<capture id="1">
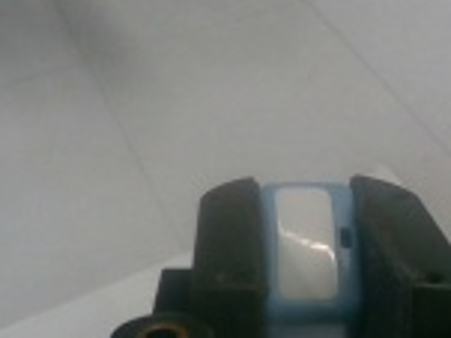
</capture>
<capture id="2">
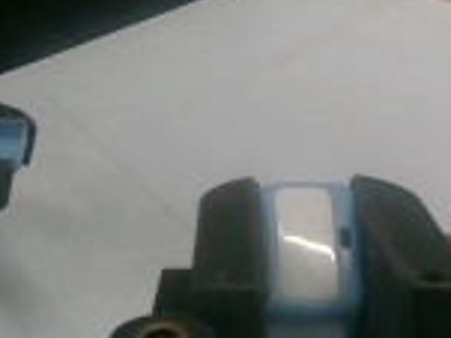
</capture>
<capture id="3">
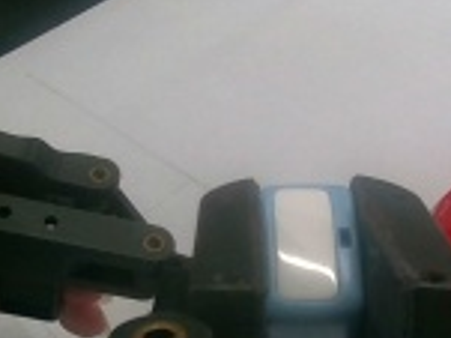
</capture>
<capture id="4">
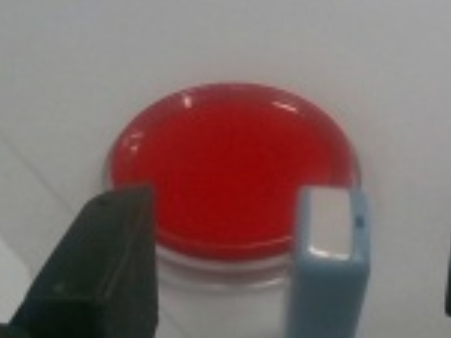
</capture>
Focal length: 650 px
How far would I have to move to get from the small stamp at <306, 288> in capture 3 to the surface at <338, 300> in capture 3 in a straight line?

0.5 cm

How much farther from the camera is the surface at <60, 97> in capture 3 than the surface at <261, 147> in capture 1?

19.5 cm

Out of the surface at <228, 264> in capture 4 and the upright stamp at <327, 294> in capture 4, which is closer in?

The upright stamp at <327, 294> in capture 4

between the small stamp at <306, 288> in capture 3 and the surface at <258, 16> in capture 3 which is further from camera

The surface at <258, 16> in capture 3

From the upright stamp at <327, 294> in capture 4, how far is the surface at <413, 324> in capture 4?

6.6 cm

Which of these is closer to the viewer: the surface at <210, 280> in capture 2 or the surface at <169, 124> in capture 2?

The surface at <210, 280> in capture 2

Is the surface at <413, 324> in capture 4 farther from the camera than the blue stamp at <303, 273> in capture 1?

Yes

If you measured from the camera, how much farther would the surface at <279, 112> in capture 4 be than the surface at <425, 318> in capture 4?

4.4 cm

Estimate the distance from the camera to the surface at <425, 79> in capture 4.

25.5 cm

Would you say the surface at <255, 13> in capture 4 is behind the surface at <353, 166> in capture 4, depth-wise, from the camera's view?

Yes

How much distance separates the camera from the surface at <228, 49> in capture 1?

24.6 cm

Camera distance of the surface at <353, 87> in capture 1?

23.1 cm

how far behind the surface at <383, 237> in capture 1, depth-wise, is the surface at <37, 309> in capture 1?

9.1 cm

